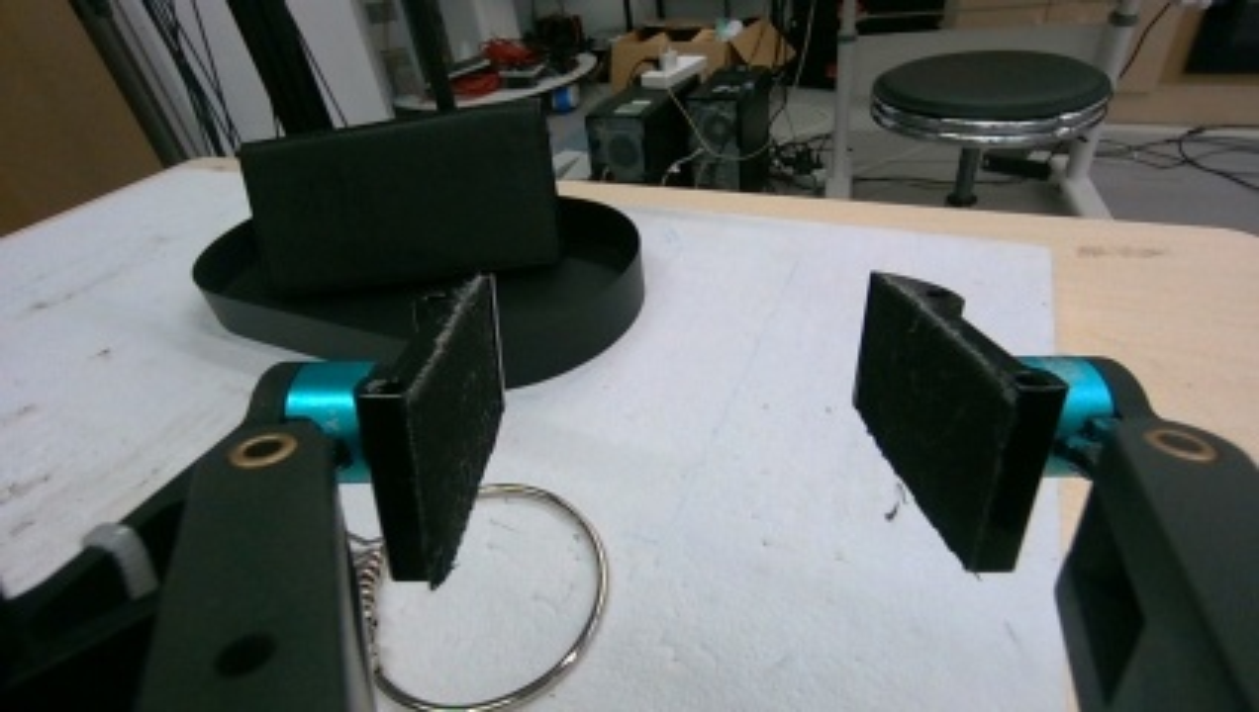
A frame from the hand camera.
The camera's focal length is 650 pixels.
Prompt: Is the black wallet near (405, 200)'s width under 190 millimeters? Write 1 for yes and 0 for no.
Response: 1

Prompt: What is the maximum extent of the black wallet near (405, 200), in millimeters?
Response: 189 millimeters

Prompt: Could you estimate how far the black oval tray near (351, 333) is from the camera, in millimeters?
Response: 316 millimeters

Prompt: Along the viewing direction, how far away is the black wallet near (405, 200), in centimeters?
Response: 38.1 centimeters

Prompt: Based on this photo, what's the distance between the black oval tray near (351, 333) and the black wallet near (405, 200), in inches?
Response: 4.1 inches

